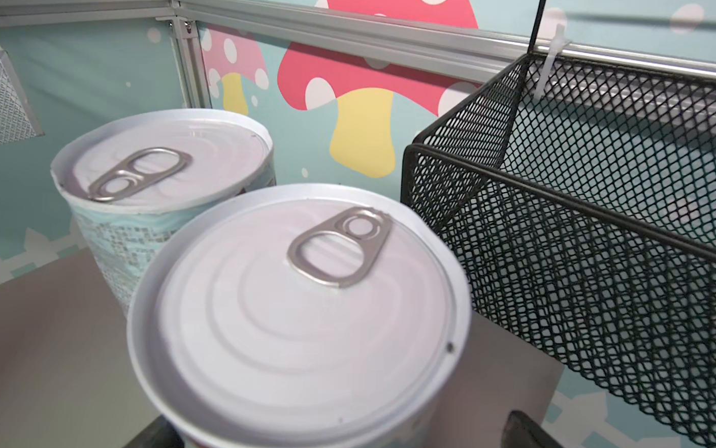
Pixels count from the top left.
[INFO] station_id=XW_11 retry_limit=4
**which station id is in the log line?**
The station id is XW_11.

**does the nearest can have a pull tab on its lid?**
Yes, it does.

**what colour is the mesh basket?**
Black.

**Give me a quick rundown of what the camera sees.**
Two cans with pull-tab lids are close to the camera, standing on a flat grey-brown surface. A black wire mesh basket is on the right. Behind them is a pale blue-green backdrop printed with red and yellow mushrooms, with metal rails along it.

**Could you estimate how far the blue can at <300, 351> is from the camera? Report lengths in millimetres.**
About 66 millimeters

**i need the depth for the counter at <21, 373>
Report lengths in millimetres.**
About 118 millimeters

